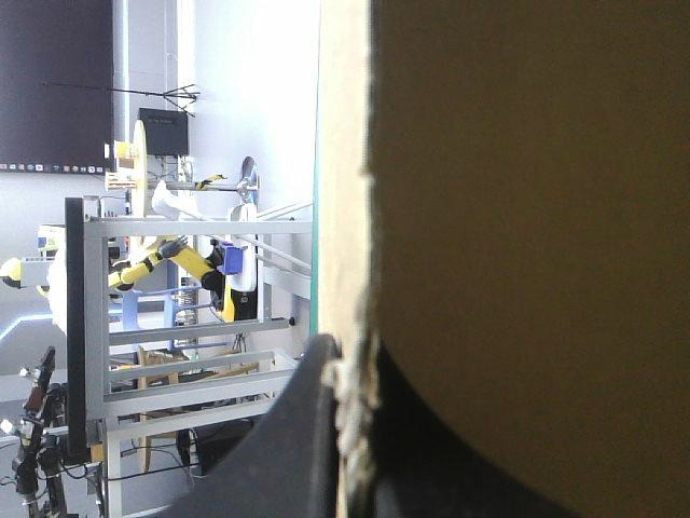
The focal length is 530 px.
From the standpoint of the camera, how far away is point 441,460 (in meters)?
0.070

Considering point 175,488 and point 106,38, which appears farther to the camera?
point 106,38

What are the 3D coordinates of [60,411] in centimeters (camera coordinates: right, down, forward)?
(-101.4, 65.0, 195.2)

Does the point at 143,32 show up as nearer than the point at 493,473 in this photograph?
No

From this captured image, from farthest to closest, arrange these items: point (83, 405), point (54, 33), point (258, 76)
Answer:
point (54, 33)
point (258, 76)
point (83, 405)

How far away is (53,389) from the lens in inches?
79.54

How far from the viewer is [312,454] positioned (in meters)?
0.072

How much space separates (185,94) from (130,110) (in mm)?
490

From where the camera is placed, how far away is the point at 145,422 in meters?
1.819

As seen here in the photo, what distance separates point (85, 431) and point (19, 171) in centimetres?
346.4

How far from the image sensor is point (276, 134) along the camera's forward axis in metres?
3.074

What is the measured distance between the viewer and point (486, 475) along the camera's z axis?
6.6cm

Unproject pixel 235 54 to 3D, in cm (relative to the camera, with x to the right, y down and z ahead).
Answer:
(-73.7, -124.8, 375.4)

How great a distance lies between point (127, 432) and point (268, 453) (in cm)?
194.6

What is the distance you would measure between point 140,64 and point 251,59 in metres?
1.745

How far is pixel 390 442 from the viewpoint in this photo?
0.075 metres

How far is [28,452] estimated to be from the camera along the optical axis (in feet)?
5.798

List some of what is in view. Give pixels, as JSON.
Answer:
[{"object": "box", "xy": [518, 216]}]
